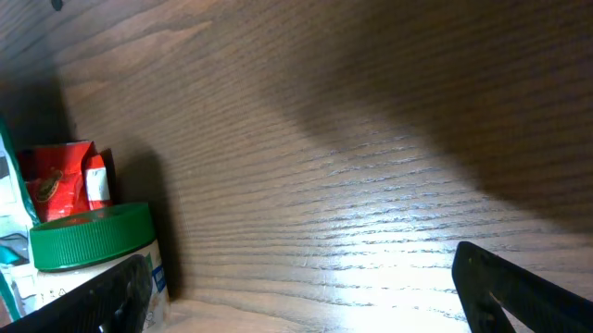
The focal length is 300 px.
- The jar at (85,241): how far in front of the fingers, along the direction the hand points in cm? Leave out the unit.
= 6.2
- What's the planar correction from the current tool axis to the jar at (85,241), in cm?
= left by 11.7, then down by 3.8
